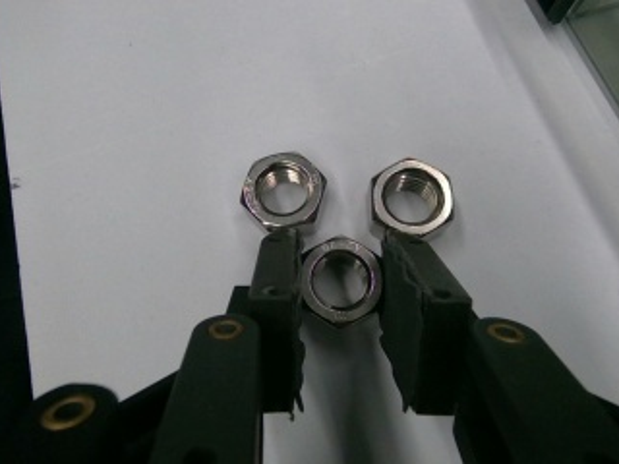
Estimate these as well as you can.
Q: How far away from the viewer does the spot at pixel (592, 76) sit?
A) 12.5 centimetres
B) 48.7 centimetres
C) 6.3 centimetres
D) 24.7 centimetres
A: A
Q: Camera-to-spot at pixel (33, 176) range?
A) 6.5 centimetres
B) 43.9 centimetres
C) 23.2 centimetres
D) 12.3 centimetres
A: D
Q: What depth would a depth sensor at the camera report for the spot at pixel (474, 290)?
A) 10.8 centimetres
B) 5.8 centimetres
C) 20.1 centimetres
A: A
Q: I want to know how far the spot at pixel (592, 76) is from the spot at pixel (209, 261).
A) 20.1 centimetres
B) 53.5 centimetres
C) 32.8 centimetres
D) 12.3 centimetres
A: D
